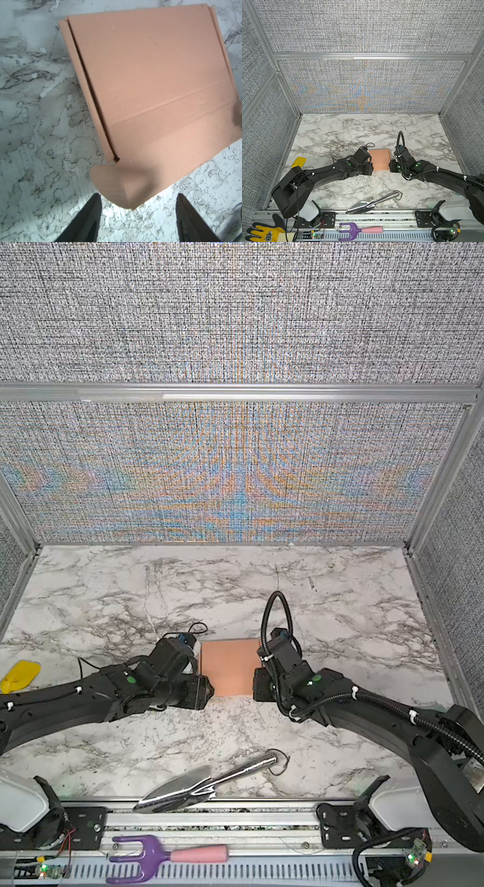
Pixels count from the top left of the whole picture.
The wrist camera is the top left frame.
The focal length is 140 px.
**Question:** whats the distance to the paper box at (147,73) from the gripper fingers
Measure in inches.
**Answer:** 3.4 in

